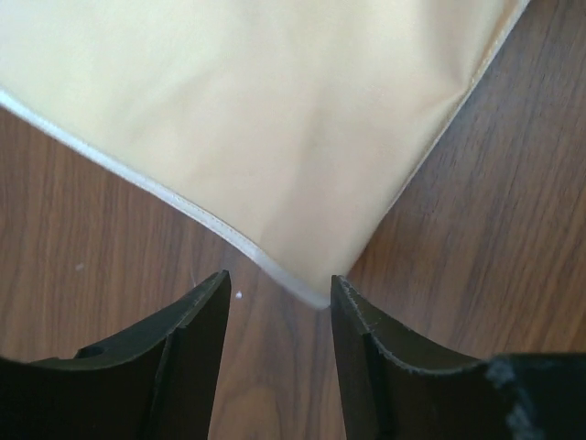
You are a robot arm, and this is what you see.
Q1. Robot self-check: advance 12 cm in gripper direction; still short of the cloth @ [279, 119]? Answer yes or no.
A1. No.

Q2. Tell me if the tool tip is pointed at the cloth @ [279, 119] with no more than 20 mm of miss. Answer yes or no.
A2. No.

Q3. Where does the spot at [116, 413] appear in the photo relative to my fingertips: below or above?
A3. Below.

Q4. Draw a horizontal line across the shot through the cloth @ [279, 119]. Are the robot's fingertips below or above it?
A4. Below.

